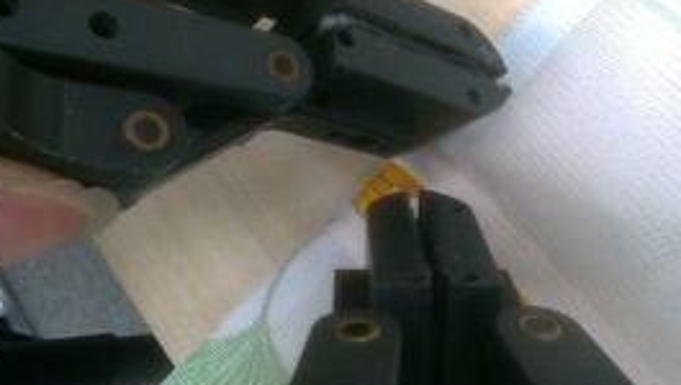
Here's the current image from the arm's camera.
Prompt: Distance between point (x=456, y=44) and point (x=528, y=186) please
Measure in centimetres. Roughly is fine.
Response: The distance is about 4 centimetres.

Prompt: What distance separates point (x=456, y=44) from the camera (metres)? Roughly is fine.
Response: Looks like 0.12 metres.

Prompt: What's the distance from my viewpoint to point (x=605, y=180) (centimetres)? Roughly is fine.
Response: It's 12 centimetres away.

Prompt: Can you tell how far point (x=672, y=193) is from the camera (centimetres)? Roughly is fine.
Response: Maybe 11 centimetres.

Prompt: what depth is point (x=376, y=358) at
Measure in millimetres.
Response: Its depth is about 74 millimetres.

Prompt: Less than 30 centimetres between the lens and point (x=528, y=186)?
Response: yes

